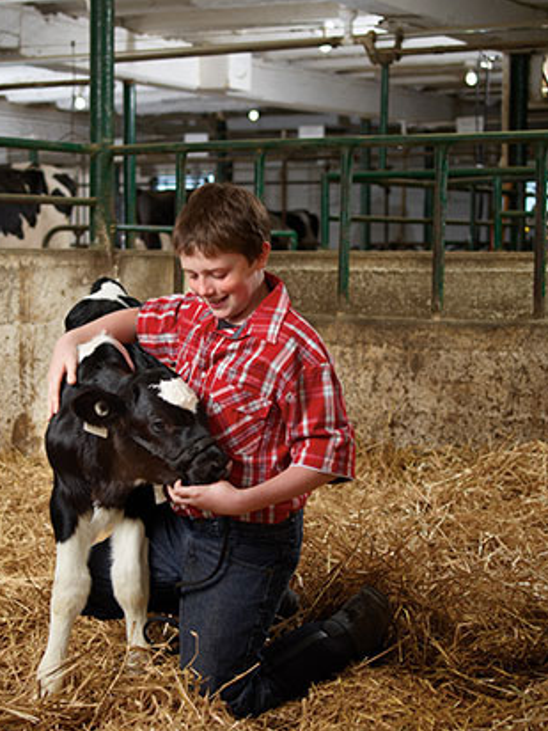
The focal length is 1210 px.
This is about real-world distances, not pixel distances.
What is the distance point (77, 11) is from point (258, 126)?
901 centimetres

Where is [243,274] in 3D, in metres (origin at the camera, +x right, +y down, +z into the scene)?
(-0.07, -0.20, 2.72)

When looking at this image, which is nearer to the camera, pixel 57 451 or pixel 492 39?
pixel 57 451

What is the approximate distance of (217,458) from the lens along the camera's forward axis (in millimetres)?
2691

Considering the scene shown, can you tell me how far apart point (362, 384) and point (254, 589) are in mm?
2877

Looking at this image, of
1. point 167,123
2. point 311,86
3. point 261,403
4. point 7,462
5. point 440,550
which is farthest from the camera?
point 167,123

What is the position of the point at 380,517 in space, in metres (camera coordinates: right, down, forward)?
(0.39, 0.56, 4.54)

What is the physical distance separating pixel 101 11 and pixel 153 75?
6588 millimetres

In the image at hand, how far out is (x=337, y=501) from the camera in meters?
4.82

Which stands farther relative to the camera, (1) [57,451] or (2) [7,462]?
(2) [7,462]

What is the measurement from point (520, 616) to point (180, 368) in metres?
1.32

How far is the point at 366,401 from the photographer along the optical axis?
224 inches

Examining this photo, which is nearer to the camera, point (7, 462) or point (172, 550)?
point (172, 550)

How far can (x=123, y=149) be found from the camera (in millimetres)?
6291

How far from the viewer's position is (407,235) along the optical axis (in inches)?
870

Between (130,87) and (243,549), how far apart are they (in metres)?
10.7

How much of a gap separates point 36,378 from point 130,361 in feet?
10.1

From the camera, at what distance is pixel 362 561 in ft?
12.3

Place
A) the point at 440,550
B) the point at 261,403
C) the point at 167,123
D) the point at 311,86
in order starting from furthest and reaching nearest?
the point at 167,123 → the point at 311,86 → the point at 440,550 → the point at 261,403

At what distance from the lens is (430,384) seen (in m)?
5.57

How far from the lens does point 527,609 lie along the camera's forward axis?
11.7 ft

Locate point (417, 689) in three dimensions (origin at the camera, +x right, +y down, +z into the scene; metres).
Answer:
(0.36, 0.81, 3.08)

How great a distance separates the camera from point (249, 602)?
2885mm
